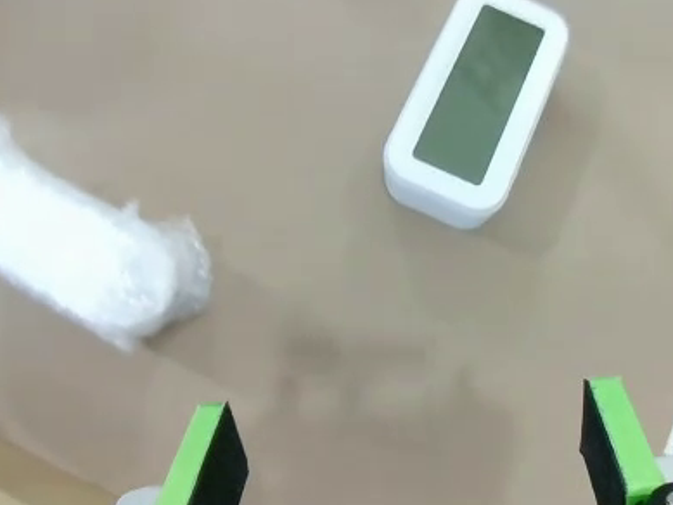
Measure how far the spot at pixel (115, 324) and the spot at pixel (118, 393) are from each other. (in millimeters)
93mm
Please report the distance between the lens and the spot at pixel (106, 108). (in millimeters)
395mm
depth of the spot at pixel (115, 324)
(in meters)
0.29m
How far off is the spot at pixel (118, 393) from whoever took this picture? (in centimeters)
36cm
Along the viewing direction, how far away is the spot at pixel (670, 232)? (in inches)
14in
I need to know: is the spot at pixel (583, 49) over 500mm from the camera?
no
